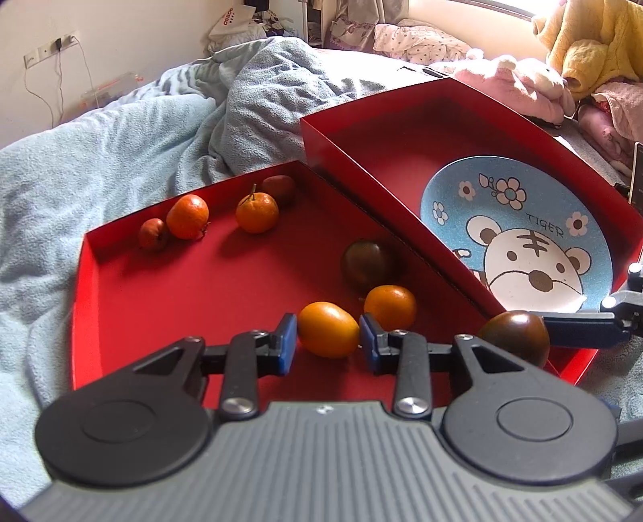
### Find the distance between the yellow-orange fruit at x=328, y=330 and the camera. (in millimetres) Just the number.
154

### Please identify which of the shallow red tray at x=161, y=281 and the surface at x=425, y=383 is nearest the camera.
surface at x=425, y=383

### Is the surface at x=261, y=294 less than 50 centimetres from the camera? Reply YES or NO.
YES

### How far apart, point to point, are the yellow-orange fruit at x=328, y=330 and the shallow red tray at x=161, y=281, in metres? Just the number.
0.157

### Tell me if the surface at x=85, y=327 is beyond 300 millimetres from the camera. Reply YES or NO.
NO

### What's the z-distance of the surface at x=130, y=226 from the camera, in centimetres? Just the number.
25.0

